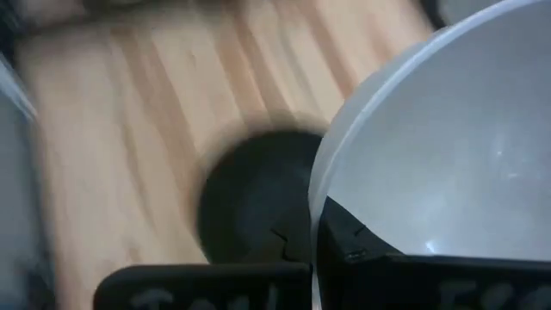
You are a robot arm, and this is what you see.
> What's nearer the camera in this picture, the point at (x=419, y=96) or the point at (x=334, y=212)?
the point at (x=334, y=212)
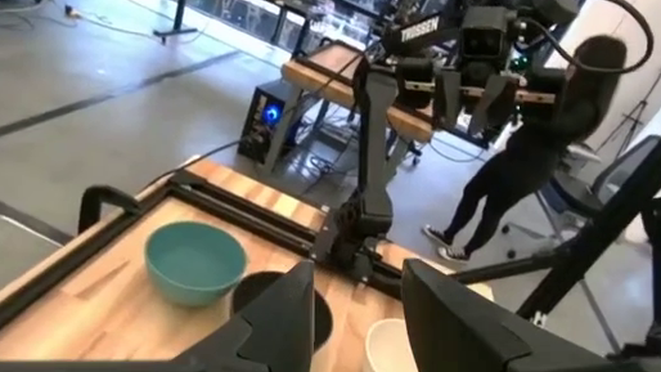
> What's nearer the camera in this picture, the point at (x=385, y=225) or the point at (x=520, y=158)?
the point at (x=385, y=225)
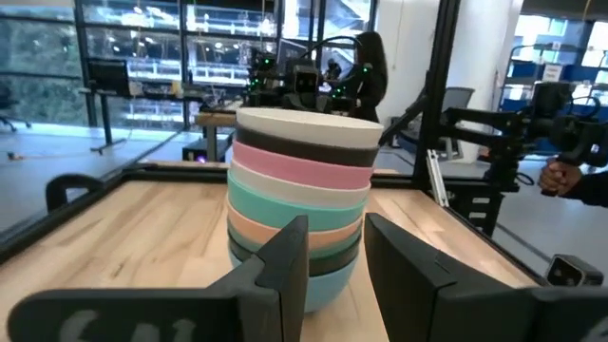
> What's nearer the camera in this picture, the point at (x=262, y=222) or the point at (x=501, y=93)?
the point at (x=262, y=222)
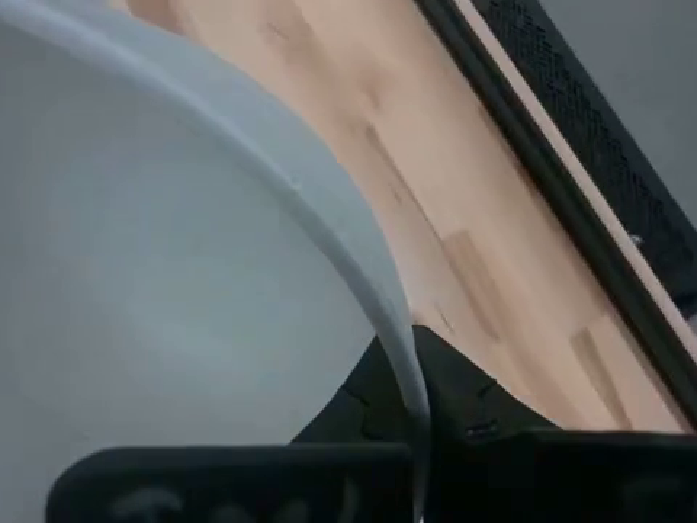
> What's nearer the camera in this picture, the point at (x=382, y=471) or the point at (x=256, y=71)?
the point at (x=382, y=471)
